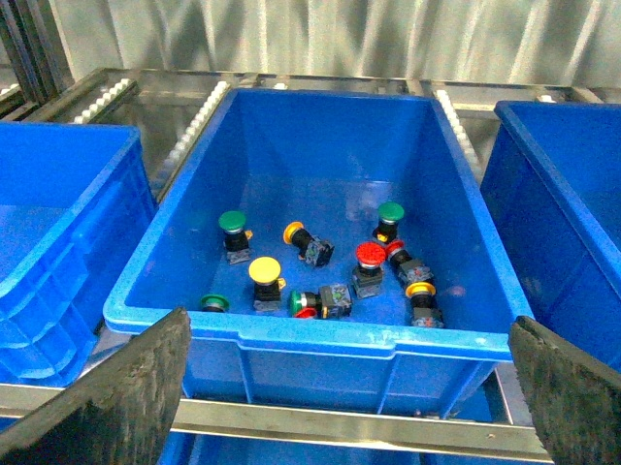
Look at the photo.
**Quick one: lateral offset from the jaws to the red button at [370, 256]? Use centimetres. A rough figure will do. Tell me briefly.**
Looks like 7cm right.

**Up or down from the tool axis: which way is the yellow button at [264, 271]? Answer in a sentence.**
Move the gripper down.

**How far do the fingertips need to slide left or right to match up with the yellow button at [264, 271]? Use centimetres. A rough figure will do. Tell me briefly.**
7cm left, approximately.

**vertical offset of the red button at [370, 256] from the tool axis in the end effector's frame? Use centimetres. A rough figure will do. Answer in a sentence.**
It's 20cm down in the gripper's frame.

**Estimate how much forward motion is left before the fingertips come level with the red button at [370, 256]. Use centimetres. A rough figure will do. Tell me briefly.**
Around 35cm forward.

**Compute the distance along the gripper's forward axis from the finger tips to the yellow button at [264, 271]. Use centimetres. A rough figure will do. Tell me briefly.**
About 32cm along the axis.

